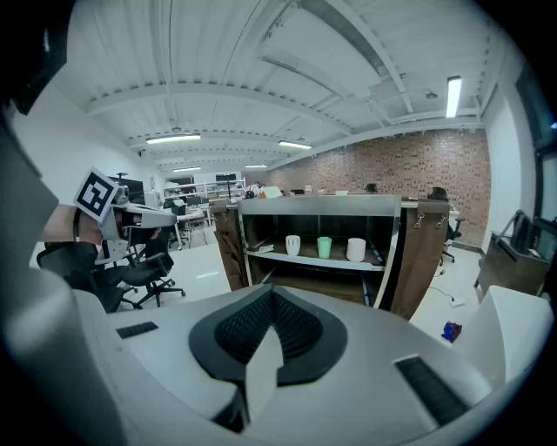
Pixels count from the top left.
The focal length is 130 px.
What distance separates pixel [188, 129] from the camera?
About 243.4 centimeters
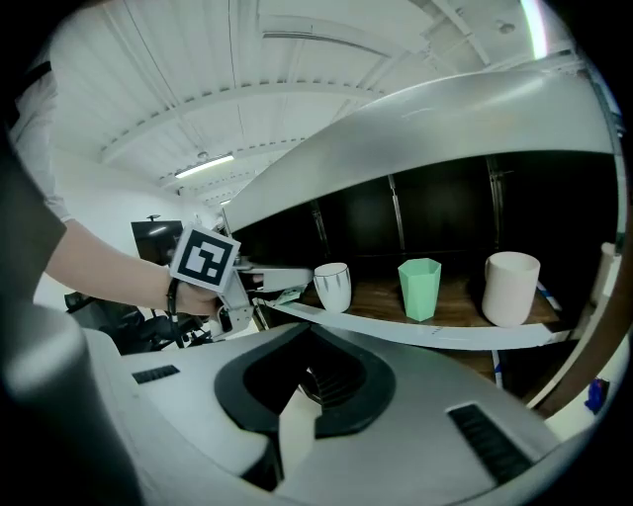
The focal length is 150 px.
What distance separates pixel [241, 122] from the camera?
About 186.6 centimeters
